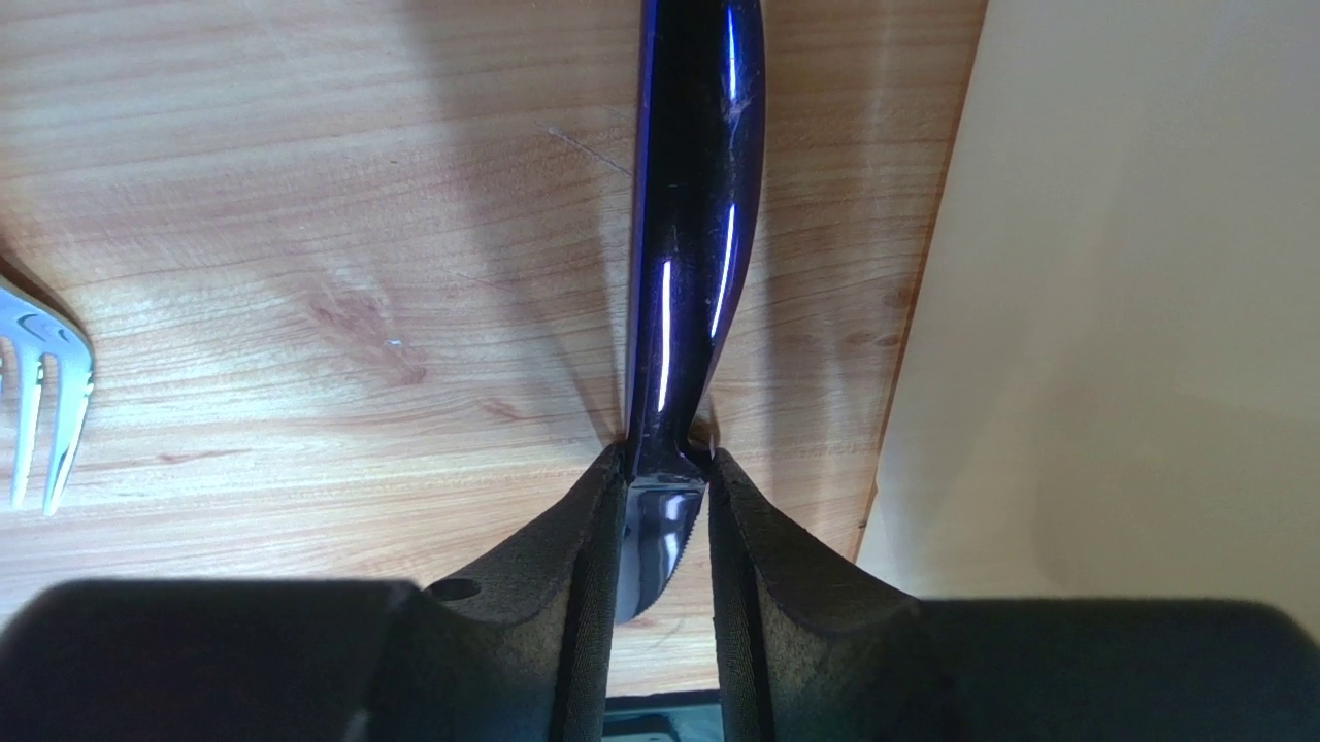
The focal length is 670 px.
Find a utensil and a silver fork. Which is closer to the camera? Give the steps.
Utensil: at (703, 49), depth ≈ 7.7 cm
Silver fork: at (38, 328), depth ≈ 10.9 cm
Comparison: 7.7 < 10.9
Answer: utensil
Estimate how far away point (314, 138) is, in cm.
8.6
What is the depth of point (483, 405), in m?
0.134
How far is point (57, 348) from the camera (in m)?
0.113
